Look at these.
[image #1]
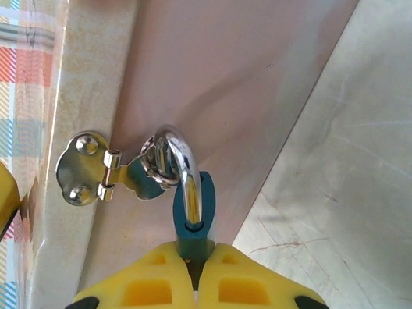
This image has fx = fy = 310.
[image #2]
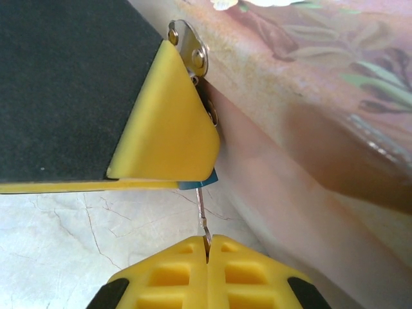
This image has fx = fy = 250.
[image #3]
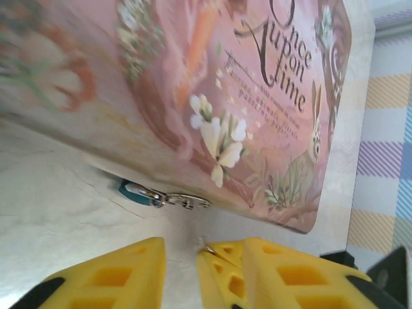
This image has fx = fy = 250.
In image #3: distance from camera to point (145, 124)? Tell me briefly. Point (145, 124) sits about 7.6 cm away.
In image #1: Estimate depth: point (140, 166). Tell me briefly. Estimated at 8.7 cm.
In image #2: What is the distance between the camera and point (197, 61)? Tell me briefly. 7.7 cm from the camera.
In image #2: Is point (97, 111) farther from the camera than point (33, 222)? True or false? False.
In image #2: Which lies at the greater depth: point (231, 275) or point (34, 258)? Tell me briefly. Point (34, 258) is further away.
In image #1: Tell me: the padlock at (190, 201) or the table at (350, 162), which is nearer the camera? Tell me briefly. The padlock is nearer the lens.
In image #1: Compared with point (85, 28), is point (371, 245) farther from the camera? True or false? True.
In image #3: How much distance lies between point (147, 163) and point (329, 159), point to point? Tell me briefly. Around 44.2 cm.
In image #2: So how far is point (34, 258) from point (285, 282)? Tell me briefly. Just about 14.7 cm.
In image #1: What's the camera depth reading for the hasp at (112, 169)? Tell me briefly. 8.5 cm from the camera.
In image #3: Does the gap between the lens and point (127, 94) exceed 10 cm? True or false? False.
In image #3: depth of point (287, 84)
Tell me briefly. About 13.6 cm.
